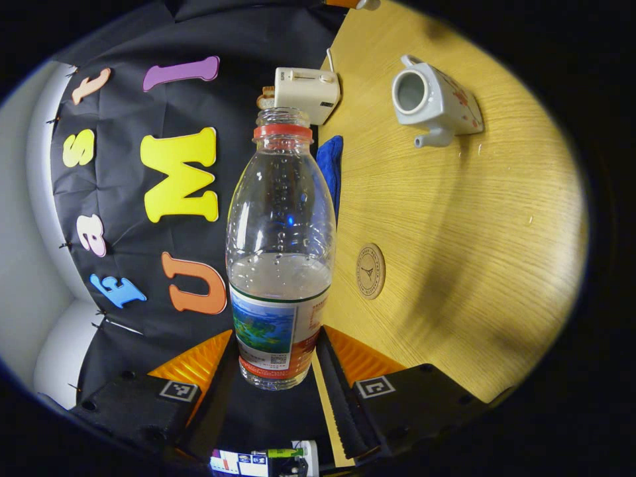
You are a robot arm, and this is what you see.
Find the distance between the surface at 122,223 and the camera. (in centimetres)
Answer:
That's 53.5 cm.
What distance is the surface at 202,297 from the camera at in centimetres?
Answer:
Around 69.2 cm.
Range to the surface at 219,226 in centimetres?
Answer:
Its depth is about 61.0 cm.
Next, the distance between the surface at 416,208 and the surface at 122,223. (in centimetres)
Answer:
~89.7 cm
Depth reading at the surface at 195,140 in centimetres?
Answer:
50.4 cm from the camera.
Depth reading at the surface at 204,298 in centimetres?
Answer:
It's 69.5 cm away.
